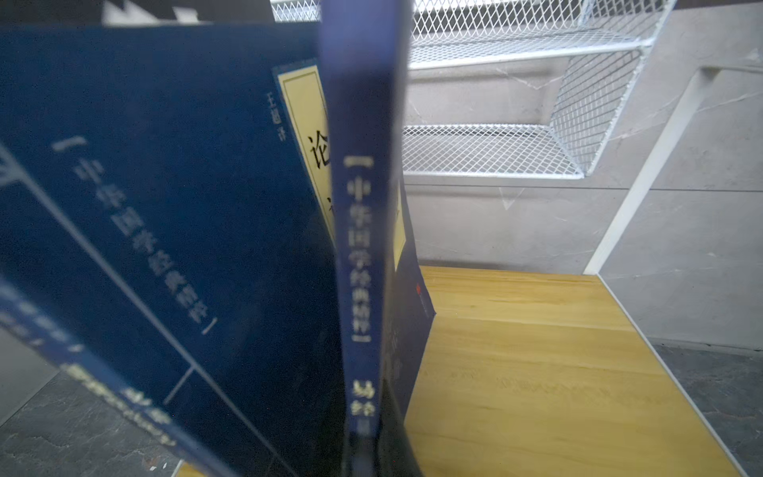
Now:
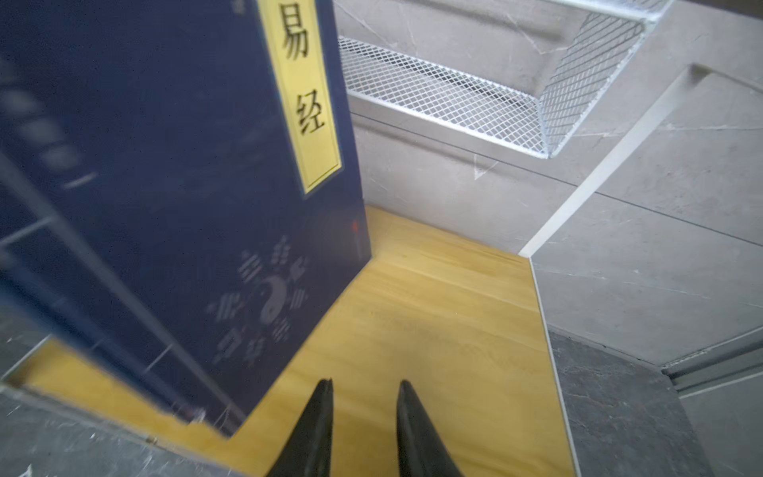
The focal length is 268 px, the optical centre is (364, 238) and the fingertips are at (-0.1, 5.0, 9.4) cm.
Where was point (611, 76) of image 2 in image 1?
[624, 95]
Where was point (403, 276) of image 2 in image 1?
[478, 327]
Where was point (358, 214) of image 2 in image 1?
[418, 276]
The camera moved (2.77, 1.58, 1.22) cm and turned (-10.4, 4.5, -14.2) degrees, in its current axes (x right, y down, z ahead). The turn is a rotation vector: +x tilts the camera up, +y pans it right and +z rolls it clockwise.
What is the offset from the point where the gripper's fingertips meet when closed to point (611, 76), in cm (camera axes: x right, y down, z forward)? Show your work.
Same point in image 1: (624, 95)
Lens distortion: small
Without the rotation = (624, 95) rotated by (10.4, -4.5, 14.2) degrees = (640, 111)
Parallax in y = 111 - 76 = 35 px
Pixels from centre = 111 - 238 = -127 px
Depth = (focal length * move down - pixels from centre * move ahead) / parallax = (268 * 1.58 - (-127) * 1.22) / 35 = (423.44 - (-154.94)) / 35 = 578.38 / 35 = 16.5 cm
Right of the camera: about 15.3 cm
Down from the camera: about -9.4 cm
Offset = (right, down, depth) - fingertips = (15.3, -9.4, 16.5) - (-0.1, 5.0, 9.4) = (15.4, -14.4, 7.1) cm
Between the fingers? no
